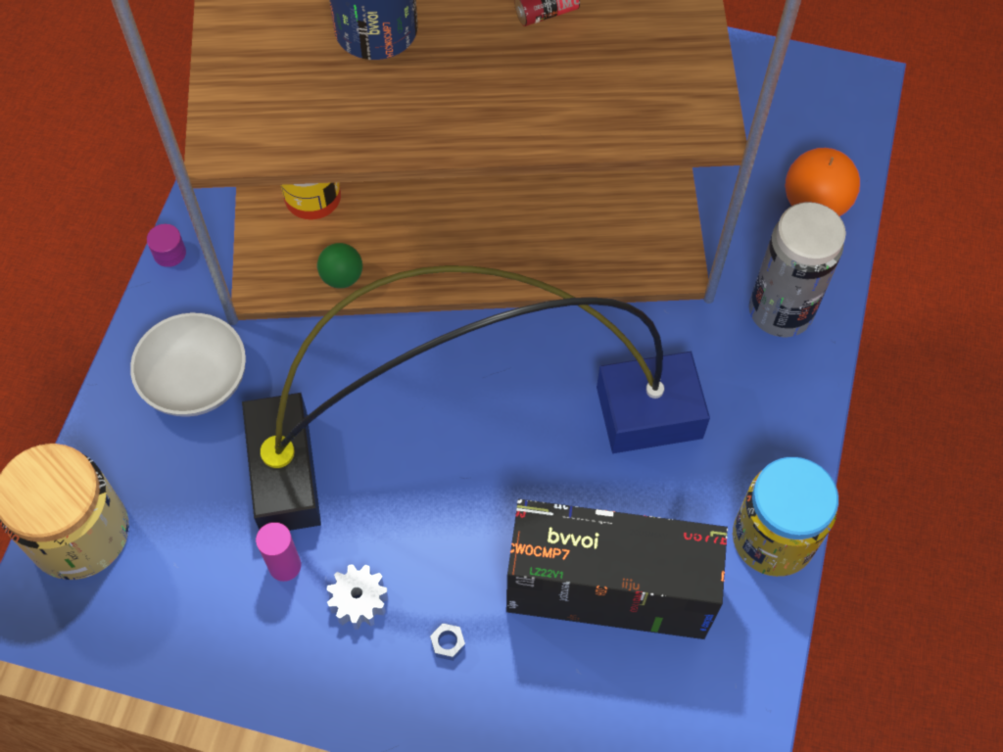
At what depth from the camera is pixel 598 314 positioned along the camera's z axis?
1.144 m

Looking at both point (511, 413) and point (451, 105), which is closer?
point (451, 105)

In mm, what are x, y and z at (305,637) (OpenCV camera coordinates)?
(-166, 221, 1130)

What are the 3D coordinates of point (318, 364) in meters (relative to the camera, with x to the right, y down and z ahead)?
(-0.170, -0.010, 1.247)

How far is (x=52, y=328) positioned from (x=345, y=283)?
110.8 cm

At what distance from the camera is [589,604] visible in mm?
1089

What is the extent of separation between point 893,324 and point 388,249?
3.869ft

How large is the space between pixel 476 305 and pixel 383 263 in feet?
0.326

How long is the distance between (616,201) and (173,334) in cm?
44.5

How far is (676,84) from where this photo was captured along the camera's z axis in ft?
3.643

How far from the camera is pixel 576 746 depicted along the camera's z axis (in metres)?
1.090

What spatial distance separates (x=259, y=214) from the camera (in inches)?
51.50

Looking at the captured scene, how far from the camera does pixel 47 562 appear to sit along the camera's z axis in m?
1.108

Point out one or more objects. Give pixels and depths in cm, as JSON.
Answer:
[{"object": "box", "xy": [616, 569], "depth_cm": 105.3}]

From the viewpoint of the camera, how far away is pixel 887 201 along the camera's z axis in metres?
2.308

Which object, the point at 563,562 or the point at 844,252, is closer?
the point at 563,562

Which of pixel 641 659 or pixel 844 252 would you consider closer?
pixel 641 659

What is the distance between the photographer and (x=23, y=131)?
2.365 m
